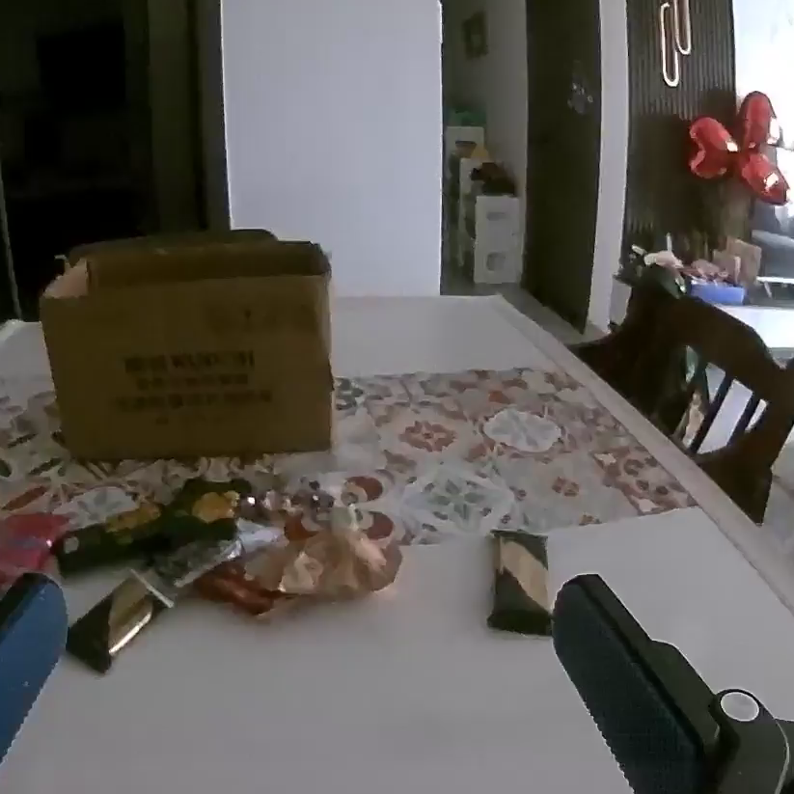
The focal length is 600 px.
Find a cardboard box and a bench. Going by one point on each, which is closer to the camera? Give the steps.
Cardboard box: pixel (191, 359), depth ≈ 45.5 cm
Bench: pixel (302, 750), depth ≈ 24.9 cm
Depths: 24.9 < 45.5
Closer to the camera: bench
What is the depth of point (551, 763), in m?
0.228
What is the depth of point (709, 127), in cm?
205.4
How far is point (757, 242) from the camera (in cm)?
229.7
